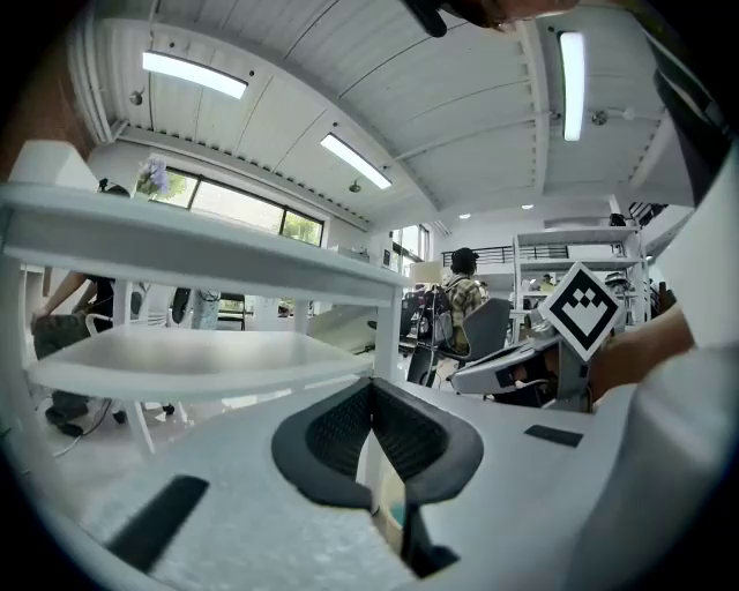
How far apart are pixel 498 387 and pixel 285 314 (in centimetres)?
332.9

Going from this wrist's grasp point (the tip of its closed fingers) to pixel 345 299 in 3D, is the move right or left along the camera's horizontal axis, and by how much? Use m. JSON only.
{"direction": "left", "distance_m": 0.047}

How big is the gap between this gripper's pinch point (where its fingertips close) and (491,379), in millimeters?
126

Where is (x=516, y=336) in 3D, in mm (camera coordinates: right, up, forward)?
(1870, -562, 1797)

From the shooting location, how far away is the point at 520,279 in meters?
1.87

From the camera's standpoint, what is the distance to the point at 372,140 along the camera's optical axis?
170.7cm

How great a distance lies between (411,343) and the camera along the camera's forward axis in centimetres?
297.2

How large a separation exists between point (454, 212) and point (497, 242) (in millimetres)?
4882

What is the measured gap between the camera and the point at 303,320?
73.6cm

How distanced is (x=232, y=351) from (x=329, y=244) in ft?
11.86

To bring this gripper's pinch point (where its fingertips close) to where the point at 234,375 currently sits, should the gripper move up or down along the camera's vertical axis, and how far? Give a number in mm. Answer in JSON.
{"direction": "down", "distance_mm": 89}

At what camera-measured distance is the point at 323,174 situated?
8.708 feet

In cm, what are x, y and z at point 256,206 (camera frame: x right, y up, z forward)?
(-212.8, 163.8, 277.2)

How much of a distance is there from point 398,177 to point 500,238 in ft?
20.05

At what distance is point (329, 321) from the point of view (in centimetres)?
289.9

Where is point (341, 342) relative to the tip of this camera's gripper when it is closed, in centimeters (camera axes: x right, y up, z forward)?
(-44.3, -71.7, 250.0)

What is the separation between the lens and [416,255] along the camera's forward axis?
6397 millimetres

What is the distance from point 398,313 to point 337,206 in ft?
12.81

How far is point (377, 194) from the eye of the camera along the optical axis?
3174mm

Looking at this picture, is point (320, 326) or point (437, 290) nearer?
point (437, 290)

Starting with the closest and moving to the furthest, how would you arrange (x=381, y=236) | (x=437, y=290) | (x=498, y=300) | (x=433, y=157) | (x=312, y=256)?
(x=312, y=256) < (x=498, y=300) < (x=437, y=290) < (x=433, y=157) < (x=381, y=236)

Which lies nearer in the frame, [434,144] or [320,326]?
[434,144]

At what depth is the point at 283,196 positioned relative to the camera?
2.84m

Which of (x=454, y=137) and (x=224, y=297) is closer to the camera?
(x=454, y=137)

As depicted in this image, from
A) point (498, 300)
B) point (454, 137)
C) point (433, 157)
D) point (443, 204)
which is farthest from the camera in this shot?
point (443, 204)

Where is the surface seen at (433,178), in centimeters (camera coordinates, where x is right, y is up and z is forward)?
(106.8, 190.5, 251.0)

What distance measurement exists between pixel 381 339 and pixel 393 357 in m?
0.05
